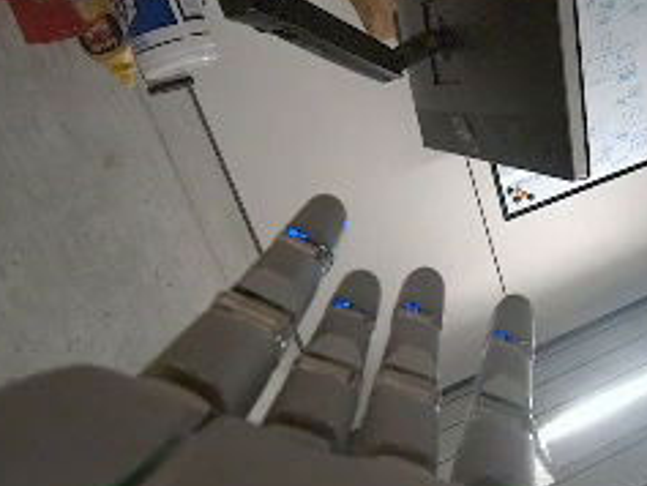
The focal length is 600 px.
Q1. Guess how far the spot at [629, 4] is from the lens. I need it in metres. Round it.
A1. Approx. 2.1m

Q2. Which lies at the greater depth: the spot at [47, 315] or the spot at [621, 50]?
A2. The spot at [621, 50]

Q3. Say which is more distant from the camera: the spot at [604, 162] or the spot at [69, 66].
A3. The spot at [604, 162]

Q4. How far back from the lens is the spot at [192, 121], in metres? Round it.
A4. Approx. 2.2m

